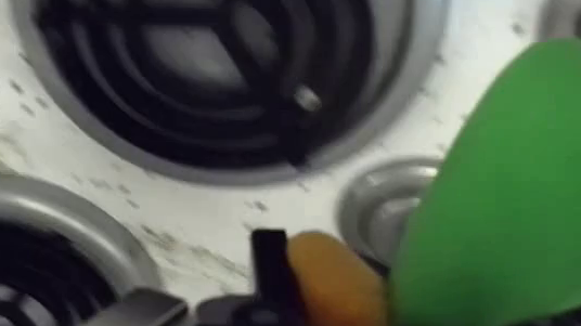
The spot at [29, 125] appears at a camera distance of 28.9 cm.
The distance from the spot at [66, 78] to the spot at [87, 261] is 8.1 cm.
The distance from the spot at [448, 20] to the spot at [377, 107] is 3.4 cm.
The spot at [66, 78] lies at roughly 26.4 cm from the camera.
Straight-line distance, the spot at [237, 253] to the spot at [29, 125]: 9.5 cm.
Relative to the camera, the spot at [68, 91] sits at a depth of 26.7 cm.
